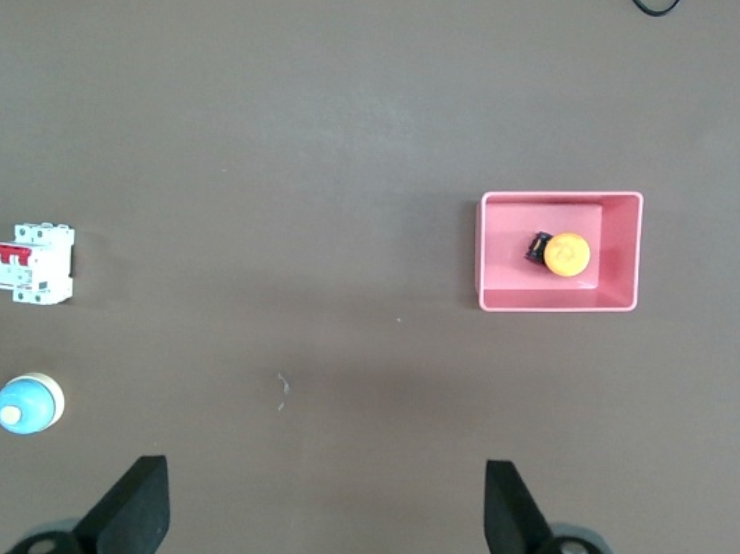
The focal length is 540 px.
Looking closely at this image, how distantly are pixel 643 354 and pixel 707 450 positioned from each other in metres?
0.131

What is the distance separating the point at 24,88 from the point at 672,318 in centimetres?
71.2

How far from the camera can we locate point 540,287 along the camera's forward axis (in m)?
0.562

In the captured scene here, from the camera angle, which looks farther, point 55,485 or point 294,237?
point 55,485

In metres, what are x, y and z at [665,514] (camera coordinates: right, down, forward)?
(0.326, 0.262, 0.591)

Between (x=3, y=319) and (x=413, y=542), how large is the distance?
1.681 ft

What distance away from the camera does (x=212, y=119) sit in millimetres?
546

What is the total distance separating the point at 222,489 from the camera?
0.597 m

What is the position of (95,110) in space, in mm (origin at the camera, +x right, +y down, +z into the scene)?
(-281, -171, 547)

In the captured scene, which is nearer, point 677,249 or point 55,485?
point 677,249

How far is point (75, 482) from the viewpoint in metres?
0.600

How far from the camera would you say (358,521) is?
59.9 cm

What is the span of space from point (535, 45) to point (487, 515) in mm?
503

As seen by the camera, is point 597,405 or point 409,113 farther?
point 597,405

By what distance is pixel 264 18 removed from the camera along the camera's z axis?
53.2cm

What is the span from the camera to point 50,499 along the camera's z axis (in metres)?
0.604

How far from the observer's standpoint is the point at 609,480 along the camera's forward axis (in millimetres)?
587

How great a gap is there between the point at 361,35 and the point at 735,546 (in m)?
0.682

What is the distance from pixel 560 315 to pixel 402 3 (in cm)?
35.5

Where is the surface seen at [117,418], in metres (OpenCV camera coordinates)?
(-0.278, 0.156, 0.589)

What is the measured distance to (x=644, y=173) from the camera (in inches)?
21.48
